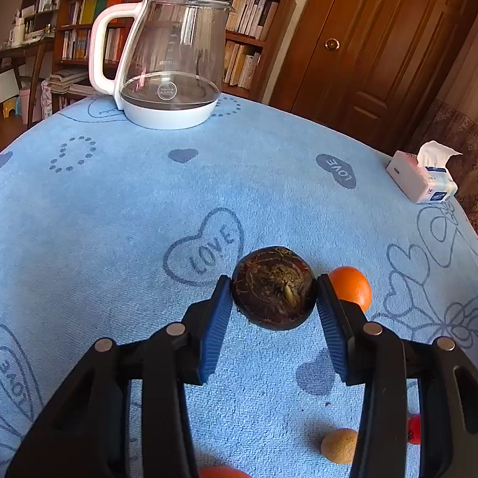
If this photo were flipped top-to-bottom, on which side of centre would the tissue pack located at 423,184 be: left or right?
right
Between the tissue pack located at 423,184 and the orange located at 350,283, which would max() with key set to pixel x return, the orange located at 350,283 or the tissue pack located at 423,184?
the tissue pack
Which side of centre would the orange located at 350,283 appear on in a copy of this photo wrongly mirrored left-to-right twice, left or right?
right
